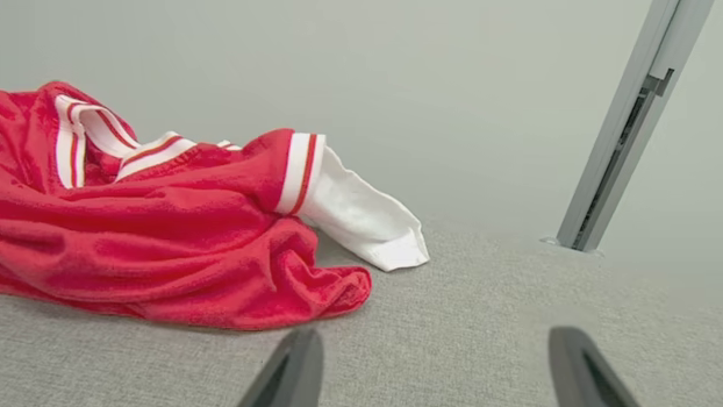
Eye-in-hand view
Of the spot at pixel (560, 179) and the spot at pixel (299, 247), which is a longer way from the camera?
The spot at pixel (560, 179).
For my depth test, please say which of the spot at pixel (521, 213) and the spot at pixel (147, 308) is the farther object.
The more distant is the spot at pixel (521, 213).
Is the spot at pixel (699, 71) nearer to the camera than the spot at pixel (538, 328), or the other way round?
The spot at pixel (538, 328), I think.
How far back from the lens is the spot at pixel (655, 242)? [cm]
Approximately 82.1 cm.
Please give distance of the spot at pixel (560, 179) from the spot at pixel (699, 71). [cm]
~22.5 cm
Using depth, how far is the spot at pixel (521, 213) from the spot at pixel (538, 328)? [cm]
Somewhere around 52.7 cm.
